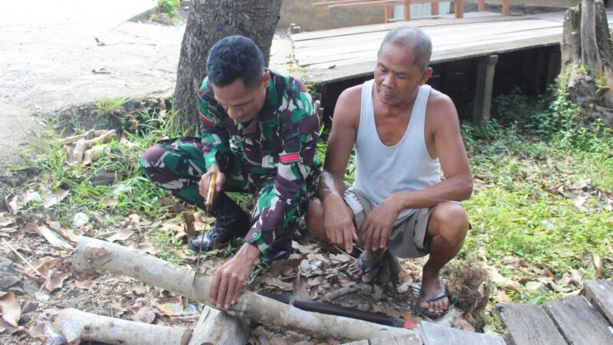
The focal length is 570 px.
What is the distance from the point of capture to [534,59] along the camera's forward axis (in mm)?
8422

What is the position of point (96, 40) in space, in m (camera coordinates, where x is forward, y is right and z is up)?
(7.12, -2.61, 1.64)

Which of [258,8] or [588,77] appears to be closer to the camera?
[258,8]

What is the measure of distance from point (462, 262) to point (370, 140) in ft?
3.59

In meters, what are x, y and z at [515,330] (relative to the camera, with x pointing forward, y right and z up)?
(2.76, 1.00, -0.76)

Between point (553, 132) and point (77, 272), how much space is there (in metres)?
5.84

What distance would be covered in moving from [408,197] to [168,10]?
870cm

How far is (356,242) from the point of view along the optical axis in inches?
125

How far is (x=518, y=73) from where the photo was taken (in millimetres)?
8555

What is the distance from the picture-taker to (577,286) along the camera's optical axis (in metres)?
3.80

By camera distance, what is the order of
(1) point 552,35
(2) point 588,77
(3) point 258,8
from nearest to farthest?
(3) point 258,8 → (2) point 588,77 → (1) point 552,35

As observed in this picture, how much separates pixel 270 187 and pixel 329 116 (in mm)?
2884

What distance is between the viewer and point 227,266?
258 cm

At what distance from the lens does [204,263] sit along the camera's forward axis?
3.53 meters

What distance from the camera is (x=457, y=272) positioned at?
322cm

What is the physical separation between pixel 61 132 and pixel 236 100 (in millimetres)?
2303

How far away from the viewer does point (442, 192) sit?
9.88ft

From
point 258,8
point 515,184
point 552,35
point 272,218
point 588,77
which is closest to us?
point 272,218

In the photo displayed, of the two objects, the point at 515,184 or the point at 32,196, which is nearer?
the point at 32,196

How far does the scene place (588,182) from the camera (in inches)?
216

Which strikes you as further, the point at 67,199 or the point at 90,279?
the point at 67,199

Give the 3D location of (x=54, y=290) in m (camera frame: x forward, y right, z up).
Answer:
(3.17, -1.39, -0.65)

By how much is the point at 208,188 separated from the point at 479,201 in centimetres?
274
